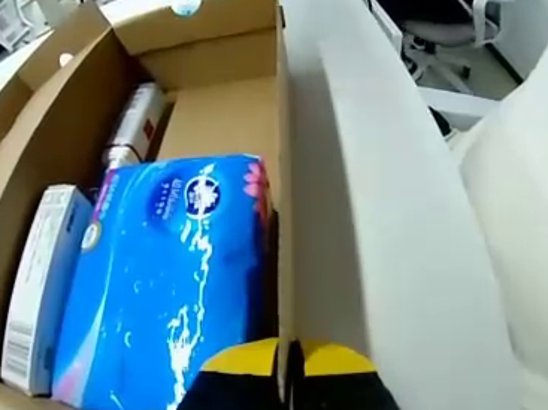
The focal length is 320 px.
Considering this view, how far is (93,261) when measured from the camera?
131mm

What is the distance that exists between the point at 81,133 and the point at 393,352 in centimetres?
24.6

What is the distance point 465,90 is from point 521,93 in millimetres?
1281

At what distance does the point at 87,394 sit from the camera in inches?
3.84

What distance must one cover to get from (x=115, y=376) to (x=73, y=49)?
0.968ft

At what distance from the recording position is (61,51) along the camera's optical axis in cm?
23.8

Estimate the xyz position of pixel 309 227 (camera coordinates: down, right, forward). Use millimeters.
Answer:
(14, 22, 192)

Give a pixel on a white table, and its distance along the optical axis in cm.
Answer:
(378, 184), 20.2 cm

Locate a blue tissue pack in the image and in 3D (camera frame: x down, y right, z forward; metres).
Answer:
[172,284], at (0.032, -0.041, 0.119)

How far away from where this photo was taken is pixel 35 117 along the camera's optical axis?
0.565 ft

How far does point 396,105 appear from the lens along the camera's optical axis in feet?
0.791

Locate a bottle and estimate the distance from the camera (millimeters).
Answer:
(132,125), 224 millimeters

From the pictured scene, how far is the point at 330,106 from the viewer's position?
0.248 meters

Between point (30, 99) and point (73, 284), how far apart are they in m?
0.271

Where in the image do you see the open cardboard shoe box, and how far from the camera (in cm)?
(212, 118), 25.5 cm

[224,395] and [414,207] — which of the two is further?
[414,207]

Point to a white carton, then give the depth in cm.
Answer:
(42, 284), 12.1 cm

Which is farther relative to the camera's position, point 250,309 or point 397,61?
point 397,61

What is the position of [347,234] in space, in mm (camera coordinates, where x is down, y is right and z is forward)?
(18, 44, 186)

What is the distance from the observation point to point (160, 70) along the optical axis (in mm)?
265

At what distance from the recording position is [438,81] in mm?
1292

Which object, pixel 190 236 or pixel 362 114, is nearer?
pixel 190 236
